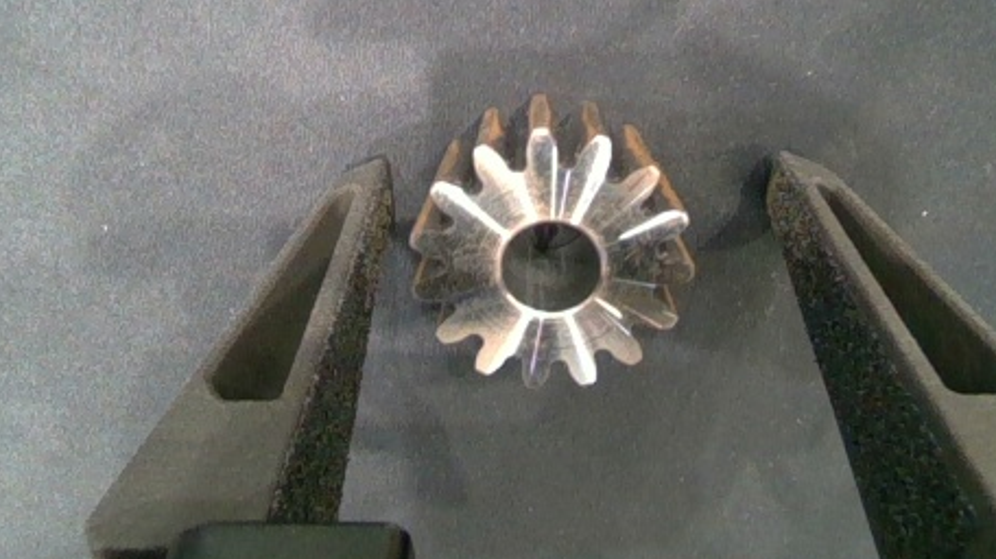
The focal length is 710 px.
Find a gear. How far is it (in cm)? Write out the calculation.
Pixel: (549, 245)
Edge pixels: (537, 97), (561, 362)
Apparent span = √((561 − 537)² + (362 − 97)²) = 266 px
Real span ≈ 4.3 cm
Depth = focal length × real span ÷ apparent span = 710 × 4.3 ÷ 266 = 11.5 cm
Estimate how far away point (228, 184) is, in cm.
12.8
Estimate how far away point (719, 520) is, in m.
0.15
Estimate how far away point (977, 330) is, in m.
0.08
